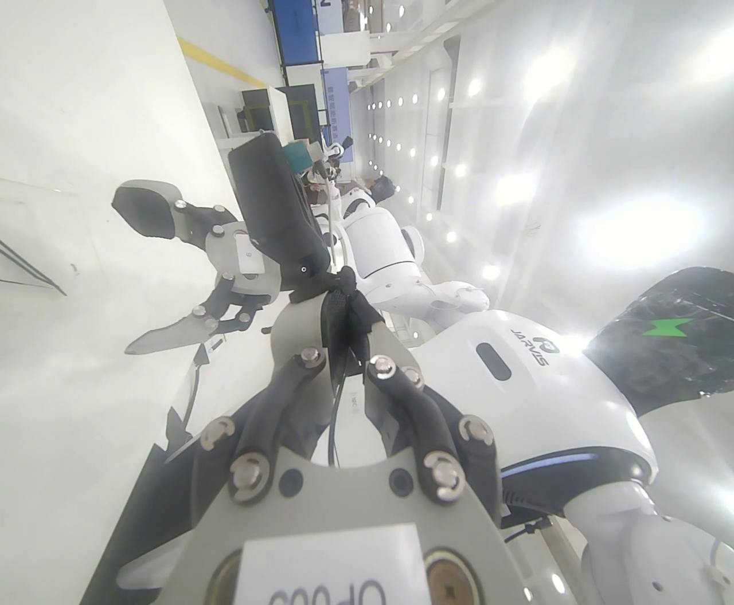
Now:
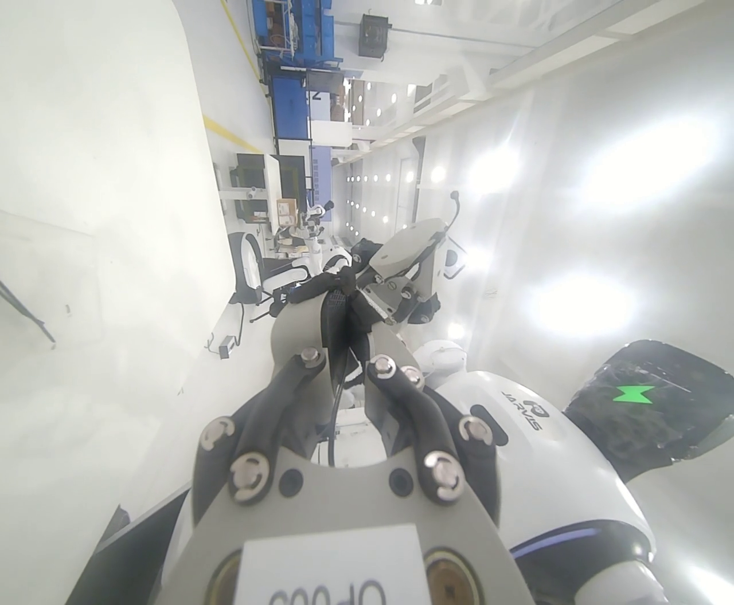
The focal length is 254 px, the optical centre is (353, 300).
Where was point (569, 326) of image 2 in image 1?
[623, 260]
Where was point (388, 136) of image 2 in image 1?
[413, 43]
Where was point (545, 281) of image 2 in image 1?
[599, 209]
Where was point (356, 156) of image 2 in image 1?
[377, 75]
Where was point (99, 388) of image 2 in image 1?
[123, 335]
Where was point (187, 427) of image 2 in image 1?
[235, 369]
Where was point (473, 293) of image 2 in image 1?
[512, 229]
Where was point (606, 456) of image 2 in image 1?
[625, 390]
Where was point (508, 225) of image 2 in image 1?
[559, 143]
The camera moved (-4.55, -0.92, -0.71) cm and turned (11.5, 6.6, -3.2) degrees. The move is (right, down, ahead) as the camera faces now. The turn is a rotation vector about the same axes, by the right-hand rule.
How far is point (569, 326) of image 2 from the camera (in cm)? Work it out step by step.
In image 1: (623, 260)
Lens distortion: small
Corrected for the turn = (623, 260) rotated by (-11.5, -6.6, 3.2) degrees = (566, 326)
Shift in x = 566 - 569 = -3 px, too small to triangulate
Depth by eye ≈ 361.2 cm
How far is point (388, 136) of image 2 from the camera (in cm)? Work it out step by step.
In image 1: (413, 43)
Lens distortion: small
Corrected for the turn = (413, 43) rotated by (-11.5, -6.6, 3.2) degrees = (387, 136)
Shift in x = 387 - 388 = -1 px, too small to triangulate
Depth by eye ≈ 635.4 cm
